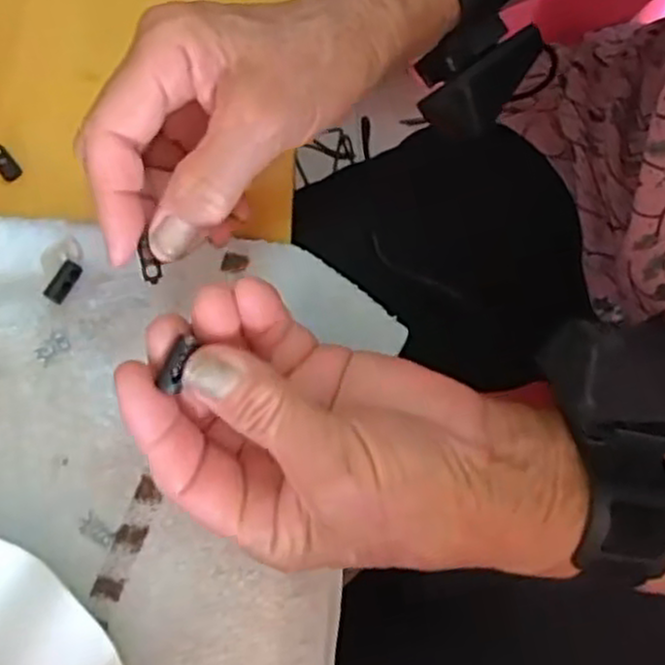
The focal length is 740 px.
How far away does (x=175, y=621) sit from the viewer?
0.973 feet

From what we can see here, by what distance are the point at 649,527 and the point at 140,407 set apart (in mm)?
179

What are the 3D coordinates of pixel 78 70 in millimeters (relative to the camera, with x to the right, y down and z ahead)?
(-135, -140, 378)

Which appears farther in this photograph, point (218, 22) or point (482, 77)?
point (482, 77)

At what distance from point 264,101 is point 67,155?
6.38 inches

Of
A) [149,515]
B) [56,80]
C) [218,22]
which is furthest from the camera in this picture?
[56,80]

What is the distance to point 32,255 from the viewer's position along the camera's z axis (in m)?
0.336

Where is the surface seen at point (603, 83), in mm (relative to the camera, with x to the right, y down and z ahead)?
(162, -150, 418)

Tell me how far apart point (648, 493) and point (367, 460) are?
0.104m

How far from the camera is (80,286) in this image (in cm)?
33.3

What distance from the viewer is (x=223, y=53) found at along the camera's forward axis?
245 mm

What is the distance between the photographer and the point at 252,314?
0.257 m

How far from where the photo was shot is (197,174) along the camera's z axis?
249 millimetres

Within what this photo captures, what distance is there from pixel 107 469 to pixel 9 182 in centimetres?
14.8

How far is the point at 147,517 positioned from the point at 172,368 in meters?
0.081

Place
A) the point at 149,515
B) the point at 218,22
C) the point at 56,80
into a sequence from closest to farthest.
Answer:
the point at 218,22 → the point at 149,515 → the point at 56,80

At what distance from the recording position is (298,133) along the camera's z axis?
0.830ft

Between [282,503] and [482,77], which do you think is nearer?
[282,503]

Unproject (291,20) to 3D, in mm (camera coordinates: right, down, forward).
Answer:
(-15, -112, 250)

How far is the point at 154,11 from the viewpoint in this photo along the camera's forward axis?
0.797 ft

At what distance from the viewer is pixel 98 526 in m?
0.306

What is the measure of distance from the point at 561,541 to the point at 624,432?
0.147 feet
